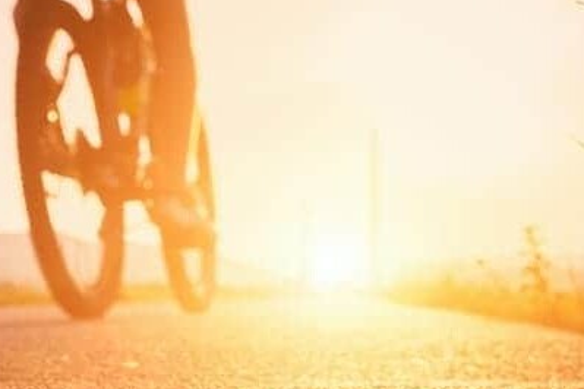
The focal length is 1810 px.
[INFO] the bicycle tire at (34, 171) depth estimate: 3.94m.
[INFO] the point at (117, 41) range from camera: 4.06m.
[INFO] the point at (100, 40) depth (from camera): 3.98m.
